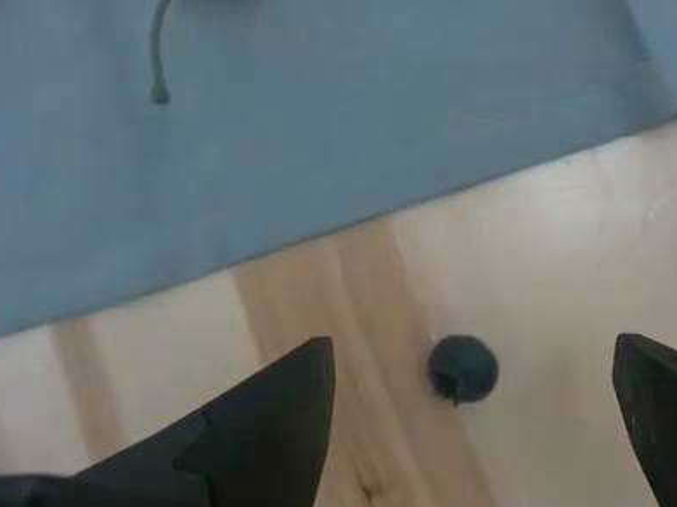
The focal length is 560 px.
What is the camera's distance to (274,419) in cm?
7.5

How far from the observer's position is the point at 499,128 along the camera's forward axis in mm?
128

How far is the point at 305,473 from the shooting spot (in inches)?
3.46

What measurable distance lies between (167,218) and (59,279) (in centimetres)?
2.8

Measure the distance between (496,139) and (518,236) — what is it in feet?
0.077

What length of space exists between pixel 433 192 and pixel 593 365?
0.055 m

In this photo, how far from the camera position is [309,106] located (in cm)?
13.4

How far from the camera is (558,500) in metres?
0.122

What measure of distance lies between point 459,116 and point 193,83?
0.063 metres

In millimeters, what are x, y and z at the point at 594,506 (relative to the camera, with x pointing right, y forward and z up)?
(59, 121, -58)

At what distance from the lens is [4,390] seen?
5.46 inches

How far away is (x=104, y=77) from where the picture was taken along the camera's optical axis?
0.140 m

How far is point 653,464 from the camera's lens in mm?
84

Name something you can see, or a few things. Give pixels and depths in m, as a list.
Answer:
- small dark blue berry [464, 369]: 0.116 m

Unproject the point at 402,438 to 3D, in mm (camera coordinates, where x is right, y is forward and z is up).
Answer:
(15, 127, -42)
